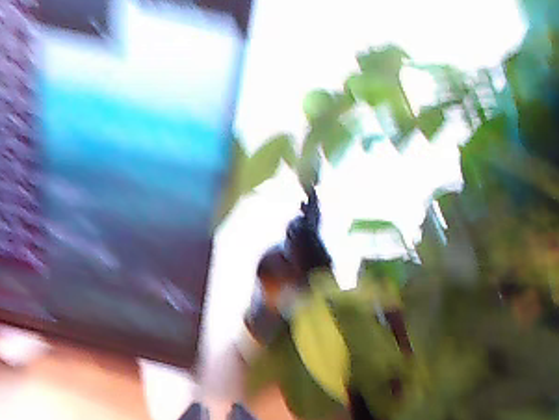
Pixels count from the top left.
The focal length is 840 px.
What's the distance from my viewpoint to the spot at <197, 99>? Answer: 0.389 metres
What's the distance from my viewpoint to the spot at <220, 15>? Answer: 0.360 metres
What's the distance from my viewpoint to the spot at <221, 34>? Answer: 0.365 metres
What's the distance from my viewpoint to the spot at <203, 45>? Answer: 0.371 metres
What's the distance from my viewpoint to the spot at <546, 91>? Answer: 0.468 metres
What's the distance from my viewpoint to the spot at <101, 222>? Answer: 0.448 metres
